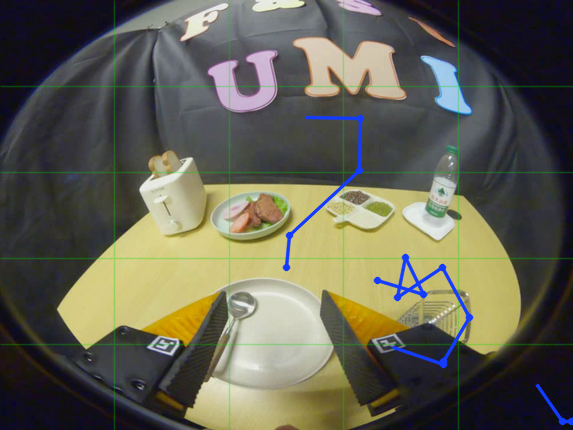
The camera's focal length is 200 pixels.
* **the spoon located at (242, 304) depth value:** 27.0 cm
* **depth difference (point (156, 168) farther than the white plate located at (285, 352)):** 24.9 cm
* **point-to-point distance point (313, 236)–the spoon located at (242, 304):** 23.9 cm
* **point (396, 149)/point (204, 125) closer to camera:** Point (396, 149)
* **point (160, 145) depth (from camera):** 77.9 cm
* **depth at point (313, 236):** 44.2 cm
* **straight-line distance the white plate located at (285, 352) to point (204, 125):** 88.3 cm
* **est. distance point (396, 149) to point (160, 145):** 104.0 cm
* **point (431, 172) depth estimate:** 56.0 cm
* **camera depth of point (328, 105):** 54.5 cm
